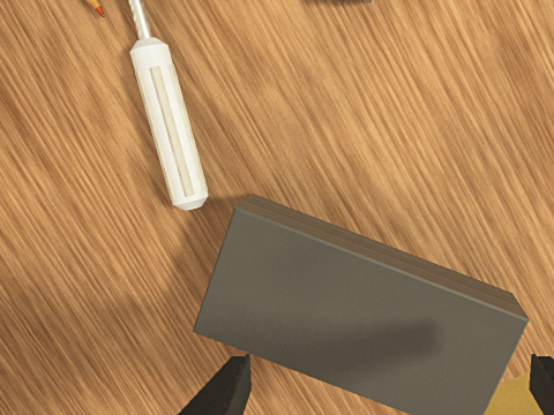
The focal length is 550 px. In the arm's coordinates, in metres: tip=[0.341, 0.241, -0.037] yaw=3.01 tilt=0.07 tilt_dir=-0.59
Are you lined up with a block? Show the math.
Block: pixel (358, 312)
Where the gripper would land: (389, 323)
Gap right in the image ≈ -0.010 m
Gap up in the image ≈ 0.004 m
Image right, in the arm's axes = (cos(yaw), sin(yaw)) = (cos(3.01), sin(3.01)) = (-0.991, 0.131)
Image up, in the arm's axes = (-sin(yaw), cos(yaw)) = (-0.131, -0.991)
Move = gap right × image right + gap up × image up = -0.010 × (-0.991, 0.131) + 0.004 × (-0.131, -0.991) = (0.009, -0.005) m
Target = tip + move = (0.341, 0.241) + (0.009, -0.005) = (0.350, 0.236) m
Distance to move = √(0.009² + (-0.005)²) = 0.010 m
Lined up (within 0.02 m)? 0.010 < 0.02, so yes
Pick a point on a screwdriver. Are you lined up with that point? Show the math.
Screwdriver: pixel (166, 114)
Where the gripper would land: (389, 323)
Gap right in the image ≈ -0.076 m
Gap up in the image ≈ 0.069 m
Image right, in the arm's axes = (cos(yaw), sin(yaw)) = (cos(3.01), sin(3.01)) = (-0.991, 0.131)
Image up, in the arm's axes = (-sin(yaw), cos(yaw)) = (-0.131, -0.991)
Move = gap right × image right + gap up × image up = -0.076 × (-0.991, 0.131) + 0.069 × (-0.131, -0.991) = (0.066, -0.078) m
Target = tip + move = (0.341, 0.241) + (0.066, -0.078) = (0.407, 0.163) m
Distance to move = √(0.066² + (-0.078)²) = 0.102 m
Lined up (within 0.02 m)? 0.102 ≥ 0.02, so no
